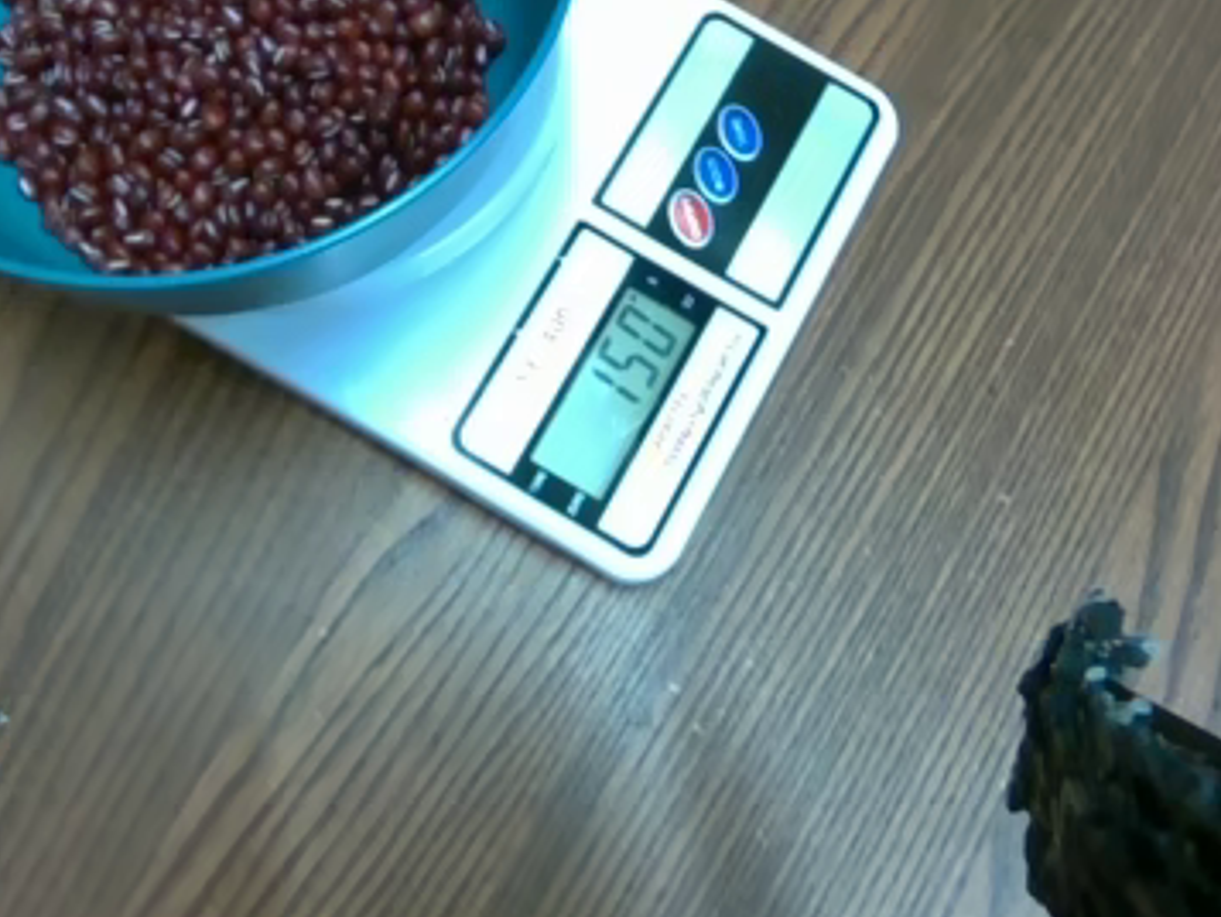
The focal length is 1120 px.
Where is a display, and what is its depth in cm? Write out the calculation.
Pixel: (607, 408)
Edge pixels: (565, 479), (663, 302)
Size in the image = sqrt((663 - 565)^2 + (479 - 302)^2) = 202 px
Real size: about 5.1 cm
Distance = focal length * real size / size in the image = 1120 * 5.1 / 202 = 28.3 cm
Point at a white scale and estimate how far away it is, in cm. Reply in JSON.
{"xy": [552, 354], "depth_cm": 27.7}
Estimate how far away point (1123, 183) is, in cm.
31.1
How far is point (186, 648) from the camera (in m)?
0.276
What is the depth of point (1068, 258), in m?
0.305
